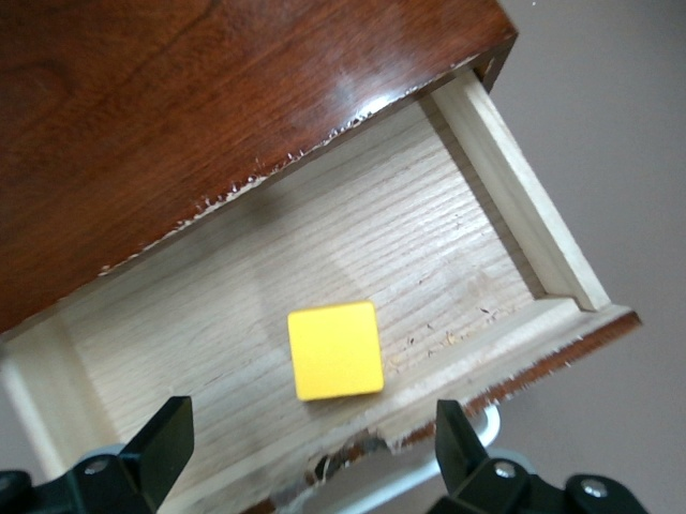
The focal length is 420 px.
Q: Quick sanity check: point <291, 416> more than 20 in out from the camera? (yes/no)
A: No
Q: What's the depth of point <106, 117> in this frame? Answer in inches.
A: 8.2
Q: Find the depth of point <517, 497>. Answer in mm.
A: 95
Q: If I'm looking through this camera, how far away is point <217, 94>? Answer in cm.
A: 20.4
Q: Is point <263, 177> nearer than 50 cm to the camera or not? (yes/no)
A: Yes
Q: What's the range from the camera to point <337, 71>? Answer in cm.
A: 20.1
